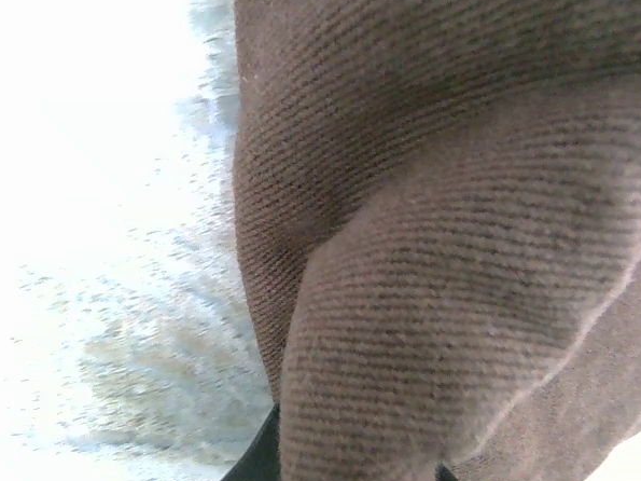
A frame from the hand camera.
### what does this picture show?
a close-up of a folded brown ribbed cloth, with dark gripper tips at the bottom edge and a bright, mottled surface beside it.

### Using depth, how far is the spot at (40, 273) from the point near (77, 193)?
1.7 cm

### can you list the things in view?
brown ribbed cloth, pale mottled surface, dark gripper tips

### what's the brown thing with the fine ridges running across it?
it's a piece of ribbed fabric, bunched into folds.

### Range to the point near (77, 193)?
8.0 cm

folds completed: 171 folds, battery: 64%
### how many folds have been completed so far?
171 folds have been completed.

